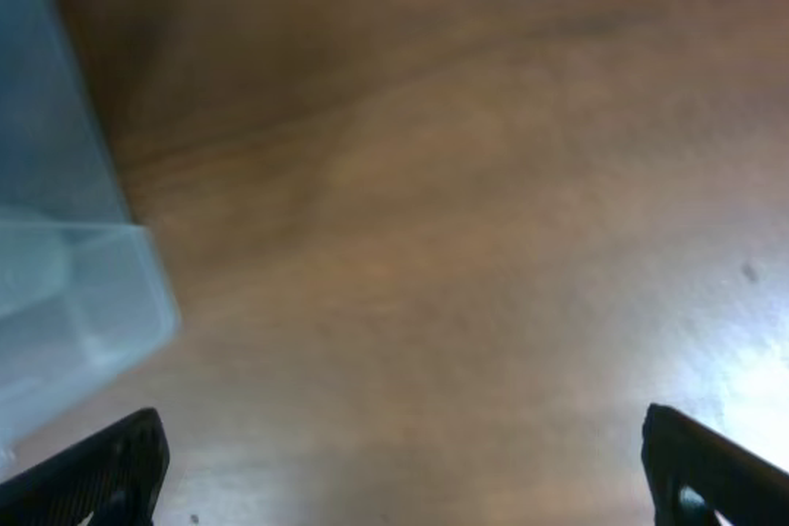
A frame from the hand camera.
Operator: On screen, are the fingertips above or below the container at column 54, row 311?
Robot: below
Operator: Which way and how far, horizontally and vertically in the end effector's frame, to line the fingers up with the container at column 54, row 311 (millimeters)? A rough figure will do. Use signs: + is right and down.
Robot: -227, 89
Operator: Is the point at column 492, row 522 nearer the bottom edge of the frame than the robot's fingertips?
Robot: yes
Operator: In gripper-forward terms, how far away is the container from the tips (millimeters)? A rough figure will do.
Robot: 197
